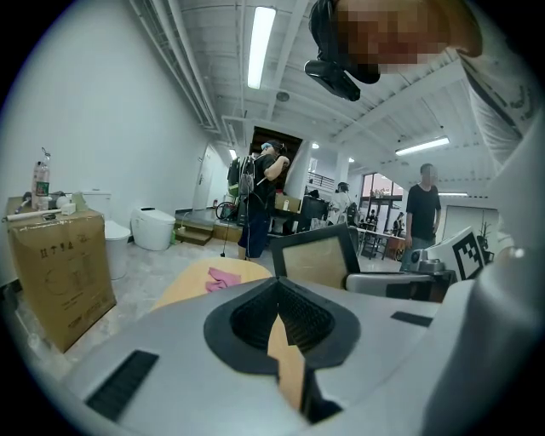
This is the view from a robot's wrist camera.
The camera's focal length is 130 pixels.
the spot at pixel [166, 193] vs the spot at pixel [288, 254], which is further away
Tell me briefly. Probably the spot at pixel [166, 193].
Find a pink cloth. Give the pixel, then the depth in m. [223, 278], 0.5 m
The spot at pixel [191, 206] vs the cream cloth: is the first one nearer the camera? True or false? I can't see the cream cloth here.
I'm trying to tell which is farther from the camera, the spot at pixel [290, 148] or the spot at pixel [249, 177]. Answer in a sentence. It would be the spot at pixel [290, 148].
